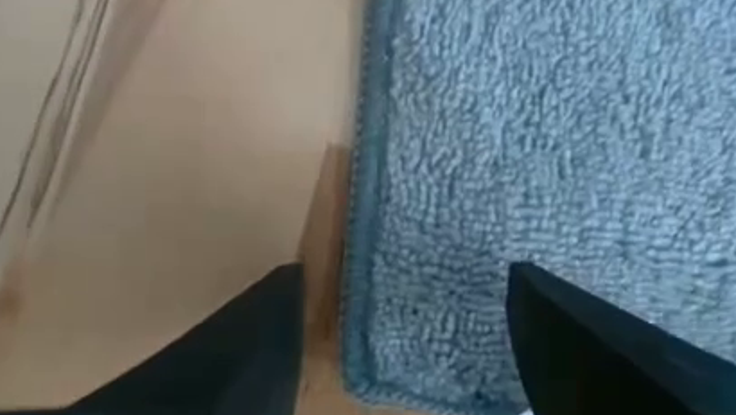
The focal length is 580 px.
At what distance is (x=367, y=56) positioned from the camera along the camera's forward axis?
0.356 feet

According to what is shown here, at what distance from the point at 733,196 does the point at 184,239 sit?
114 mm

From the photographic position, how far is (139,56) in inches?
4.01

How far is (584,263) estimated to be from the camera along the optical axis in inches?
4.65

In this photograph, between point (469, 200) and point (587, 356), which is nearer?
point (587, 356)

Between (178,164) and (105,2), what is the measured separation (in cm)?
3.1

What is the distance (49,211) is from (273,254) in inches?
1.55

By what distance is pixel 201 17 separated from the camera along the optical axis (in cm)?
10.4

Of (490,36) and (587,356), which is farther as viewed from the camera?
(490,36)

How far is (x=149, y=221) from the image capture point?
10.3 cm

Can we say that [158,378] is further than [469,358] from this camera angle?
No

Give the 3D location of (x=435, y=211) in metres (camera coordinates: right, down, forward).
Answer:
(0.013, 0.001, 0.111)

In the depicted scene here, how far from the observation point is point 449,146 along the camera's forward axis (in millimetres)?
111

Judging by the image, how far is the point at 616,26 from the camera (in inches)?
4.70

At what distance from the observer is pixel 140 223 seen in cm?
10.2

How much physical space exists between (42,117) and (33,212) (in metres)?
0.02

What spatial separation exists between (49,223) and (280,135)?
0.04 meters

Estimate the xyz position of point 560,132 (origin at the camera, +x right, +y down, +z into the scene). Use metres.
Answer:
(0.038, -0.015, 0.117)

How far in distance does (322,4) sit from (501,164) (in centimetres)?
4.6

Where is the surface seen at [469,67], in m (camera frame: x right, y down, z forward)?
(0.020, -0.027, 0.112)

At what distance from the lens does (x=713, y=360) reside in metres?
0.07
